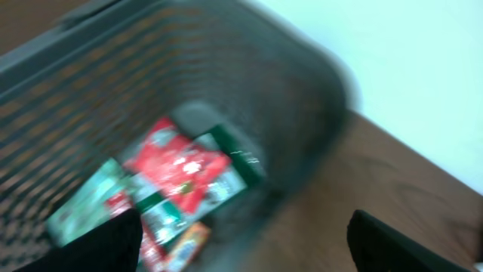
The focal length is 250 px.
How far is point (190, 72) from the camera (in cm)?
39.7
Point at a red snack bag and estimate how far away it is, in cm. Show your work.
Position in the image: (179, 166)
Endpoints: (144, 140), (207, 185)
Apparent span = √((207 - 144)² + (185 - 140)²) = 77 px
Physical span ≈ 13.8 cm
Distance = focal length · physical span / apparent span = 250 · 13.8 / 77 = 44.8 cm
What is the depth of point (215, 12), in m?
0.30
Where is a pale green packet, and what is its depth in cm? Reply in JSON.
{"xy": [83, 214], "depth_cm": 38.7}
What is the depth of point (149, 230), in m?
0.39
